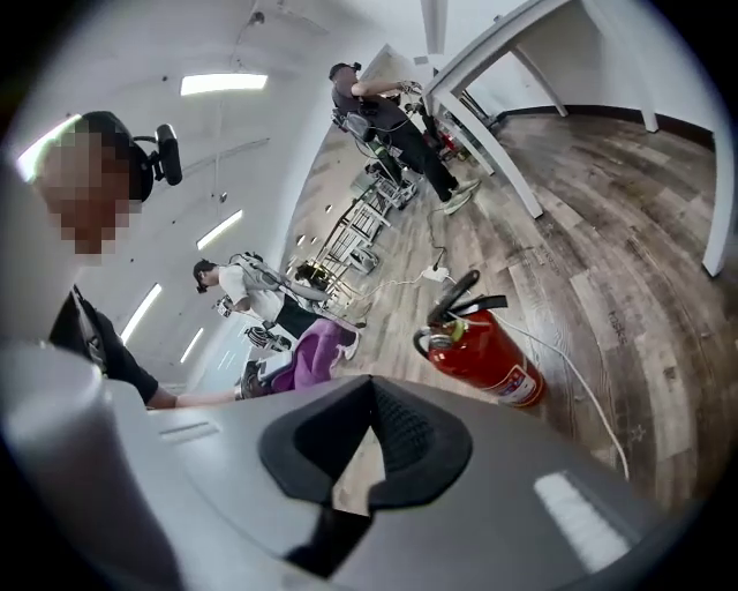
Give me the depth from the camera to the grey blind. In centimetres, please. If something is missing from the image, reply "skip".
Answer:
skip
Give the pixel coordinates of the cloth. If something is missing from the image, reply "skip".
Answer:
(309, 356)
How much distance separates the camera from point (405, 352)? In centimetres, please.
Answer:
around 94.8 centimeters
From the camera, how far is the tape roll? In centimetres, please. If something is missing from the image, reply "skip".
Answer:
skip
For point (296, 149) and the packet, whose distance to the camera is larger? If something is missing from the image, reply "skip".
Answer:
skip
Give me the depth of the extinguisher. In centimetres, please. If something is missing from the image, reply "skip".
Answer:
around 22.0 centimeters
